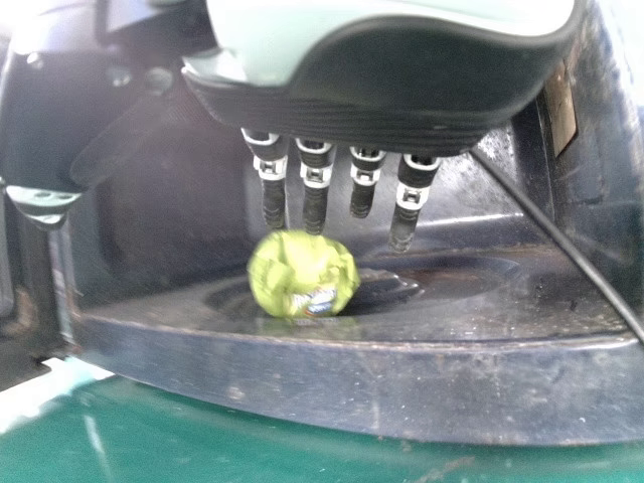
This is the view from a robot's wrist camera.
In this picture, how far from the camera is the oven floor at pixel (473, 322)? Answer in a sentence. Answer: The distance from the camera to the oven floor at pixel (473, 322) is 5.1 inches.
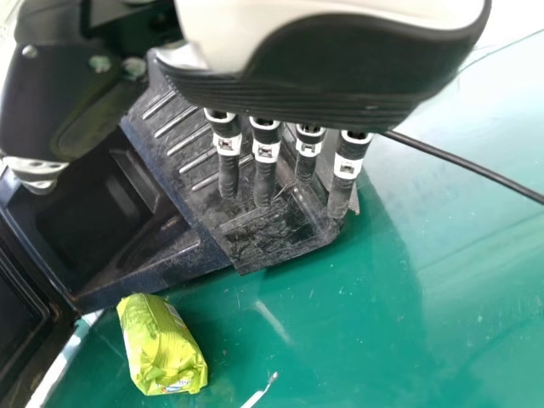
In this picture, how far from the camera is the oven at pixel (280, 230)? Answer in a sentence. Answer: The distance from the camera to the oven at pixel (280, 230) is 10.1 inches.
